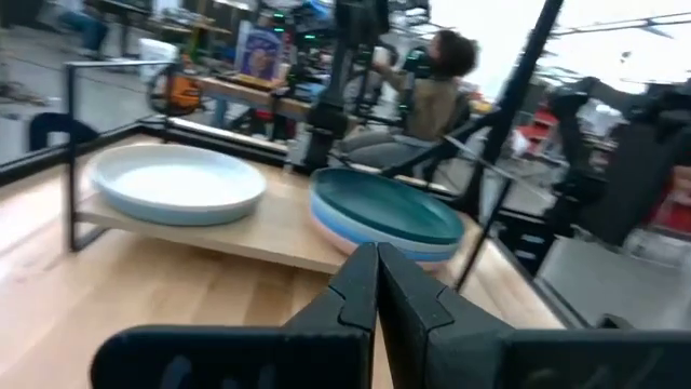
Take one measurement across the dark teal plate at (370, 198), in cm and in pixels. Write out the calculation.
Physical size: about 18.5 cm
Edges: (312, 177), (461, 233)
Apparent size = sqrt((461 - 312)^2 + (233 - 177)^2) = 159 px
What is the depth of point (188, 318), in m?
0.304
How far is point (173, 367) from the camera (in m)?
0.034
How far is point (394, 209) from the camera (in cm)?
45.3
